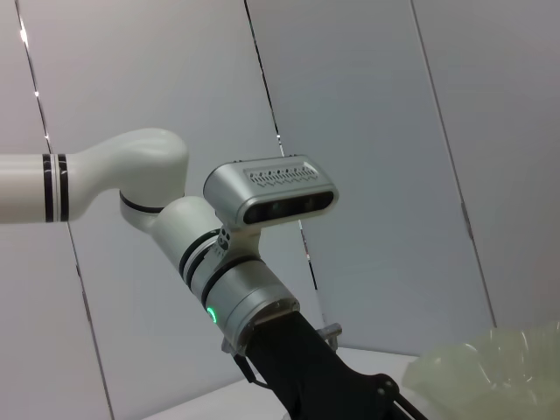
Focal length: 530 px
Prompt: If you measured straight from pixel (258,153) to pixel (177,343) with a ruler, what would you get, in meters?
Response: 0.373

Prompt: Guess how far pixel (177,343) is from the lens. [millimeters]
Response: 888

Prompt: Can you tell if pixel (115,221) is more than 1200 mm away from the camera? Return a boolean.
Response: False

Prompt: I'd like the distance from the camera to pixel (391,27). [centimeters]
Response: 71.4

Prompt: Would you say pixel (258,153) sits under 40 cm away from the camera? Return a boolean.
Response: False

